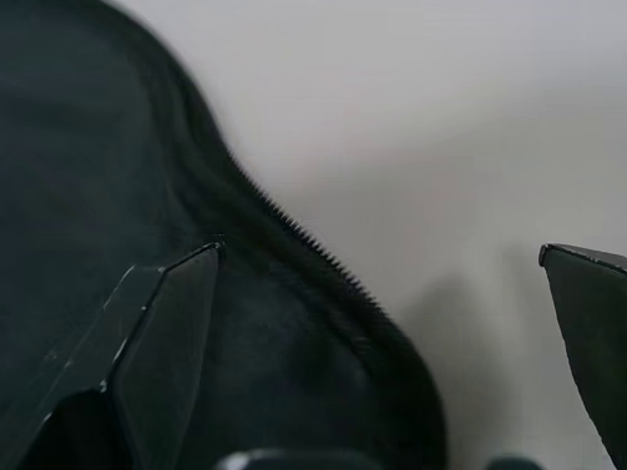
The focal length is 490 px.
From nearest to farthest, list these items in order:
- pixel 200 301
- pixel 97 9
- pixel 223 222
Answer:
pixel 200 301 < pixel 223 222 < pixel 97 9

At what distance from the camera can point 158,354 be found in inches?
2.78

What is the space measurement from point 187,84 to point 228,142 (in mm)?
24

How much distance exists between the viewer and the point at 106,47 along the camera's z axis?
166mm

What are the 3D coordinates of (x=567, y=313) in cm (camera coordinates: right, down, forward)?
(4.8, 1.5, 9.0)

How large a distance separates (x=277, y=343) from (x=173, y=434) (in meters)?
0.04

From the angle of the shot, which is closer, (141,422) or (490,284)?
(141,422)

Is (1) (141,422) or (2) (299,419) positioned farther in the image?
(2) (299,419)

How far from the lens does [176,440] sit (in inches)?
2.89

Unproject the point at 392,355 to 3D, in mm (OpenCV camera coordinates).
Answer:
(17, 26, 108)

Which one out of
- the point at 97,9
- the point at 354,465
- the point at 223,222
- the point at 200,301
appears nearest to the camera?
the point at 354,465

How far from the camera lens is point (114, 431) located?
2.37 inches

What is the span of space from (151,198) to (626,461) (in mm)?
116

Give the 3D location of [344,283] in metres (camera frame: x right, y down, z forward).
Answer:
(0.007, 0.011, 0.116)

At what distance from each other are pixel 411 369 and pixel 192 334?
0.162ft

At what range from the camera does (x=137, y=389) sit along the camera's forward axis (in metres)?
0.06

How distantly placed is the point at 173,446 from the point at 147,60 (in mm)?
129

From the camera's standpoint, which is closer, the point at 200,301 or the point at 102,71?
the point at 200,301

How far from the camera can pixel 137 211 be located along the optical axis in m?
0.13

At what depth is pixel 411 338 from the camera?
116 mm

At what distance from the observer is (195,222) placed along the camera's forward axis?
12.5 centimetres

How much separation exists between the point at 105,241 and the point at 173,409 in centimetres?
6.9

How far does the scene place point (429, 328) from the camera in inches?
4.58
